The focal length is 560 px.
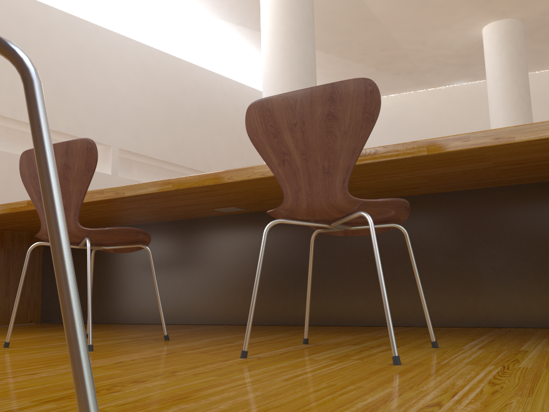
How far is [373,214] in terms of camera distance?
1444 mm

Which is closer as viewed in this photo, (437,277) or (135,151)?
(437,277)

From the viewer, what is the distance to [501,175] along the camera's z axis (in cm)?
200

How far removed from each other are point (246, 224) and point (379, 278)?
155 centimetres

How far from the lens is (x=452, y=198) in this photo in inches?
91.3

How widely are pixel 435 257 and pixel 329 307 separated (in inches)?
21.0

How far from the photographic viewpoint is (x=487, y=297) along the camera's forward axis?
2.21 meters

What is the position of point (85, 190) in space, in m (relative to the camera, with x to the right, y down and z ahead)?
(-0.63, -0.05, 1.85)

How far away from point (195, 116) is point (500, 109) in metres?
3.29

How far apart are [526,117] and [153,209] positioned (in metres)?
4.68

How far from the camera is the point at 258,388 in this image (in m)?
1.00

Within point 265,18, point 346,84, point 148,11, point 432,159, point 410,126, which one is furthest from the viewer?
point 410,126

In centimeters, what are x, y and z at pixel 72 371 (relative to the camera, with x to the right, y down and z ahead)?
(-13, 10, 35)

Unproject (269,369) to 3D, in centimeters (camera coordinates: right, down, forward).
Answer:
(-1, 36, 123)

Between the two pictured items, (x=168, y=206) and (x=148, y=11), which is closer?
(x=168, y=206)

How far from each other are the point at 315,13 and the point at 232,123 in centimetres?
164

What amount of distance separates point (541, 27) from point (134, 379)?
6.48m

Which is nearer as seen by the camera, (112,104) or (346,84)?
(346,84)

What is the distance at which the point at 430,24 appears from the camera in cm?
615

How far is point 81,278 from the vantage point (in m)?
3.35

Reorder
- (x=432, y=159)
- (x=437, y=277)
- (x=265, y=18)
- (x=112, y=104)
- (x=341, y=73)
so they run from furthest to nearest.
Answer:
(x=341, y=73), (x=112, y=104), (x=265, y=18), (x=437, y=277), (x=432, y=159)

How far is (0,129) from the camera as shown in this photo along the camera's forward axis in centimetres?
425

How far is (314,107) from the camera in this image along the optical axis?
1.42m
